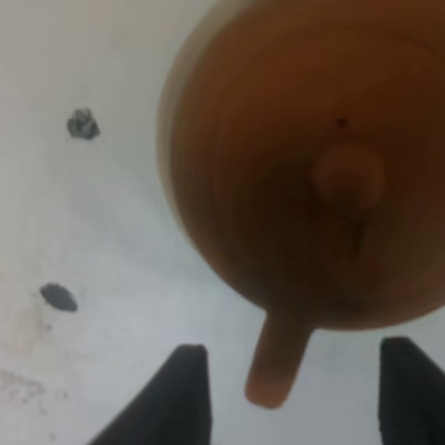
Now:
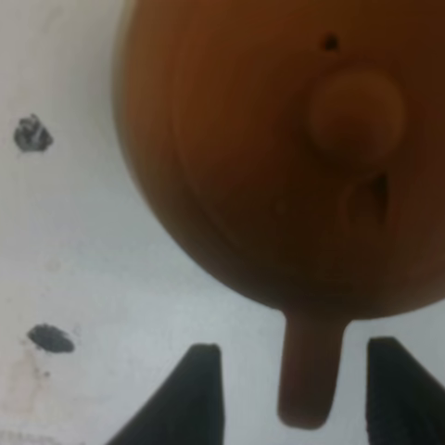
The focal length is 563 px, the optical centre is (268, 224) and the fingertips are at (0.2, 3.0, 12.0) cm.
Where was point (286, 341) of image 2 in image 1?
[265, 332]
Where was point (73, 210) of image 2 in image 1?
[104, 193]
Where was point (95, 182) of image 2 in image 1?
[128, 174]
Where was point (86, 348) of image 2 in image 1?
[87, 310]
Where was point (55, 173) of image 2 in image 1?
[95, 160]
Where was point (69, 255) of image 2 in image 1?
[90, 228]
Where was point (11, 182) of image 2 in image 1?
[57, 159]
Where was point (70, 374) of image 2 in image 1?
[69, 330]
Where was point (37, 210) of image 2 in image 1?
[73, 187]
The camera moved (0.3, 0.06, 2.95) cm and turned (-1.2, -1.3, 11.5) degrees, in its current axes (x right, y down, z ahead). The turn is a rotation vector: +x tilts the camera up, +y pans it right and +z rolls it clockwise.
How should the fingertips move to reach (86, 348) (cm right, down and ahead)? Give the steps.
Same point in image 1: (87, 310)
Lens distortion: small
Without the rotation = (87, 310) rotated by (1.2, 1.3, -11.5) degrees = (121, 330)
Parallax in x = 121 − 86 = 35 px
Pixels from centre = 121 − 268 = -147 px
Depth = (focal length × move right − pixels from centre × move ahead) ÷ parallax = (563 × 0.3 − (-147) × 2.95) ÷ 35 = (168.9 − (-433.65)) ÷ 35 = 602.55 ÷ 35 = 17.2 cm
Right of the camera = (x − centre x) × depth ÷ focal length = (86 − 268) × 17.2 ÷ 563 = -5.6 cm
Down from the camera = (y − centre y) × depth ÷ focal length = (348 − 224) × 17.2 ÷ 563 = 3.8 cm
From the fingertips = (right, down, depth) − fingertips = (-5.6, 3.8, 17.2) − (0.2, 3.0, 12.0) = (-5.8, 0.8, 5.2) cm
If I closed now, would that point be between the fingertips? no
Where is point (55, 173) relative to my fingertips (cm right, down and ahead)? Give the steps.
Same point in image 1: (95, 160)
Lens distortion: small
Without the rotation = (95, 160) rotated by (1.2, 1.3, -11.5) degrees = (98, 183)
Parallax in x = 98 − 55 = 43 px
Pixels from centre = 98 − 268 = -170 px
Depth = (focal length × move right − pixels from centre × move ahead) ÷ parallax = (563 × 0.3 − (-170) × 2.95) ÷ 43 = (168.9 − (-501.5)) ÷ 43 = 670.4 ÷ 43 = 15.6 cm
Right of the camera = (x − centre x) × depth ÷ focal length = (55 − 268) × 15.6 ÷ 563 = -5.9 cm
Down from the camera = (y − centre y) × depth ÷ focal length = (173 − 224) × 15.6 ÷ 563 = -1.4 cm
From the fingertips = (right, down, depth) − fingertips = (-5.9, -1.4, 15.6) − (0.2, 3.0, 12.0) = (-6.1, -4.4, 3.6) cm
If I closed now, would that point be between the fingertips? no
